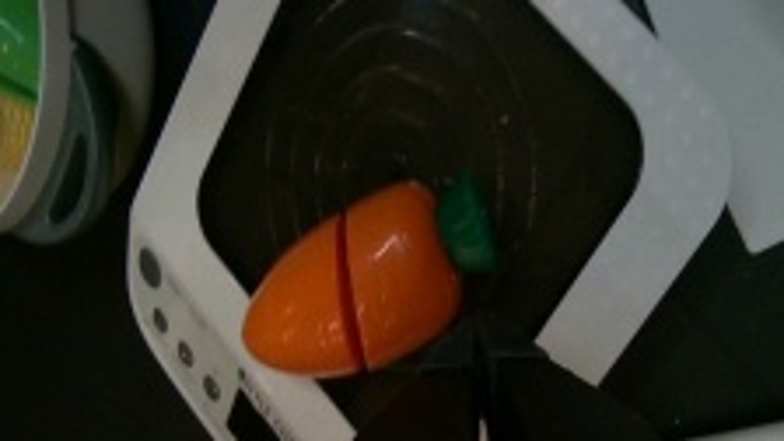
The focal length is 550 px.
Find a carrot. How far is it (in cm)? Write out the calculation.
Location: (362, 288)
Opposite edges: (254, 352), (479, 223)
Apparent size = √((479 − 254)² + (352 − 223)²) = 259 px
Physical size ≈ 8.0 cm
Depth = focal length × physical size / apparent size = 550 × 8.0 / 259 = 17.0 cm
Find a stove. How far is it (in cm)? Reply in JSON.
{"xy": [250, 71], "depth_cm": 18.6}
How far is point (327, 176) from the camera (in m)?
0.19
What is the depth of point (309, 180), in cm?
18.7
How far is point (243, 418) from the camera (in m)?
0.21
